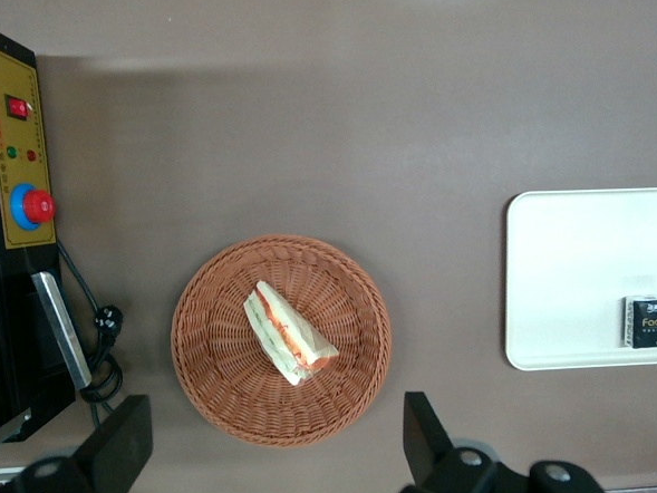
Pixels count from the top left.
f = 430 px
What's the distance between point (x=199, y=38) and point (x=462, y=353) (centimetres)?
58.4 centimetres

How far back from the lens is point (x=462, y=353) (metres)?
0.641 metres

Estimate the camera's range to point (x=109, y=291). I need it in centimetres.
62.3 centimetres

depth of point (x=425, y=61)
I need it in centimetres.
60.1 centimetres

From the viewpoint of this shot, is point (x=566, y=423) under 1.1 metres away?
Yes

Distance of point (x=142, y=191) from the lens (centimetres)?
61.2 centimetres

